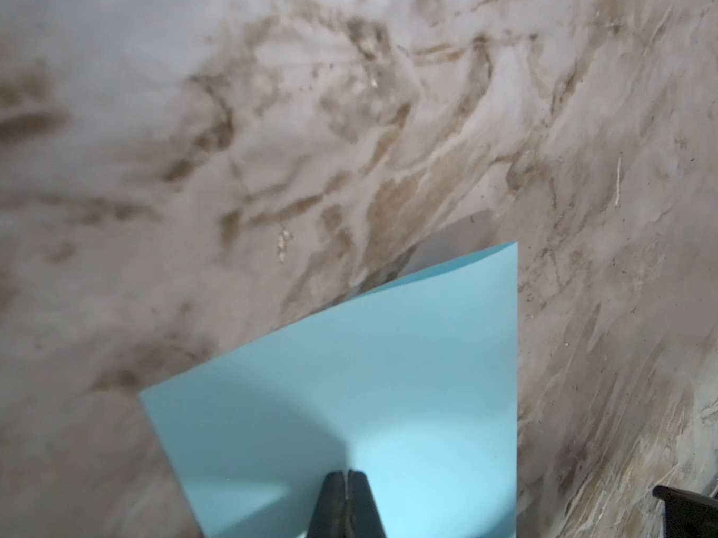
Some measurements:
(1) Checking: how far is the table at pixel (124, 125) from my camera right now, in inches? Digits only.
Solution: 2.3
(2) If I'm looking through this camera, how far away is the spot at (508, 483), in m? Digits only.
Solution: 0.135
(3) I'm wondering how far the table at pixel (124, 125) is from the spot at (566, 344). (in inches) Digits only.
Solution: 6.4
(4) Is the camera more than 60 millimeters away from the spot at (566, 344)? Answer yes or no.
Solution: Yes.
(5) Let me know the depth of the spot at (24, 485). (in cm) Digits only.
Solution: 5.7
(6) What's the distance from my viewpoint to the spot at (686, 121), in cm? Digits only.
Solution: 17.4
